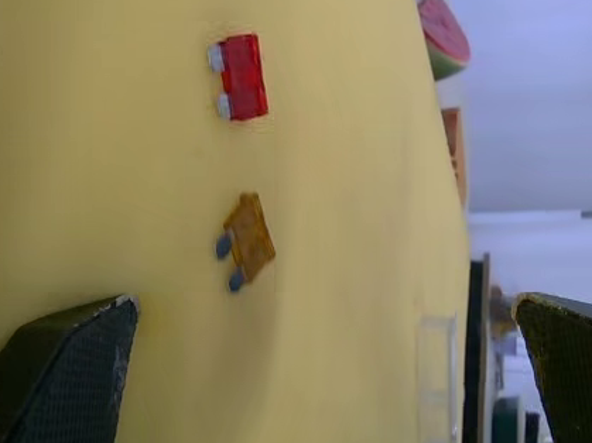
The distance separating the amber fuse at <247, 240> and the red fuse at <240, 75> is roughly 0.038 meters.
The physical length of the red fuse at <240, 75> comes to roughly 0.018 meters.
